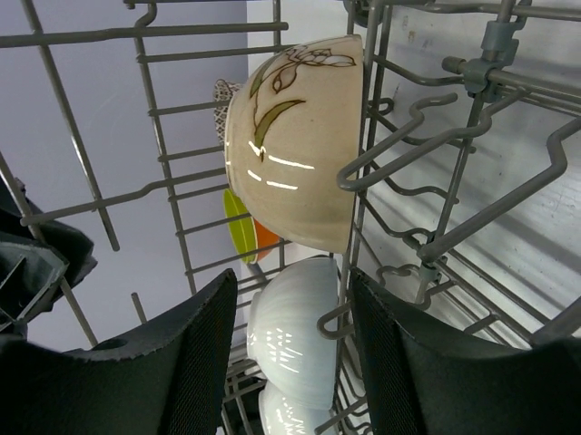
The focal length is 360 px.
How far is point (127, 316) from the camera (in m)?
0.738
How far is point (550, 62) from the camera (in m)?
0.156
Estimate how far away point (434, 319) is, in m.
0.091
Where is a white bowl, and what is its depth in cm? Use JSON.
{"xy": [295, 358], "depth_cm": 23.9}
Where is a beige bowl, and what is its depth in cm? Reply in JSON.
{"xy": [293, 121], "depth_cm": 14.8}
